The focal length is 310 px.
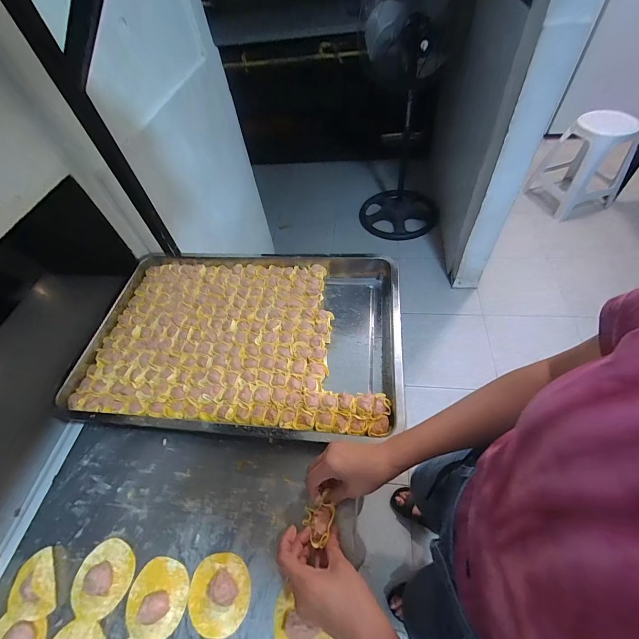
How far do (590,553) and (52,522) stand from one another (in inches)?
25.18

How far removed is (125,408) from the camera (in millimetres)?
521

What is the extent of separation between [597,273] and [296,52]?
7.220 feet

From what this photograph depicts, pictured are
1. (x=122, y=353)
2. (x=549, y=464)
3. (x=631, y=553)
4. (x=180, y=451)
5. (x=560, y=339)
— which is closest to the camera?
(x=631, y=553)

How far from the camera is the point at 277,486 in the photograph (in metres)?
0.47

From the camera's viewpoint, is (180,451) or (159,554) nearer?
(159,554)

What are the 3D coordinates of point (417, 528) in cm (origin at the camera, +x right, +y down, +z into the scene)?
(33.4, 71.2, 106.8)

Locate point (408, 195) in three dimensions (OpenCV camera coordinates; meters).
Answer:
(0.576, -0.807, 2.038)

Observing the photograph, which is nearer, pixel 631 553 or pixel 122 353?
pixel 631 553

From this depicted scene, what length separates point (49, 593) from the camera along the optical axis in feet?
1.33

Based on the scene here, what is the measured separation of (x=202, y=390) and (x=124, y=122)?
0.65 m

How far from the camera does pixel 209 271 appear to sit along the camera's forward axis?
69.7cm

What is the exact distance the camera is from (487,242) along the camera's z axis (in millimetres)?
1371

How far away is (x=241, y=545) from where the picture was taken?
1.407 ft

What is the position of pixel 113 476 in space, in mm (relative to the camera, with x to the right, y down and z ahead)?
(-326, 248, 496)

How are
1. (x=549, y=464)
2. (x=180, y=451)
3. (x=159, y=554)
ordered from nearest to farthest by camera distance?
(x=549, y=464), (x=159, y=554), (x=180, y=451)

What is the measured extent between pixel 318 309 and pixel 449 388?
3.177 feet

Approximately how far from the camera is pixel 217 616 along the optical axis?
386 millimetres

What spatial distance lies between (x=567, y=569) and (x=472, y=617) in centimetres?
19.3

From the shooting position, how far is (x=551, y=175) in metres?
1.79

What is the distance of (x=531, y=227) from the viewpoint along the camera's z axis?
1684 mm

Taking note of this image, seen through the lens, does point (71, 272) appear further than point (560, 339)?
No

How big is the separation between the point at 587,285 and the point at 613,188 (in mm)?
520
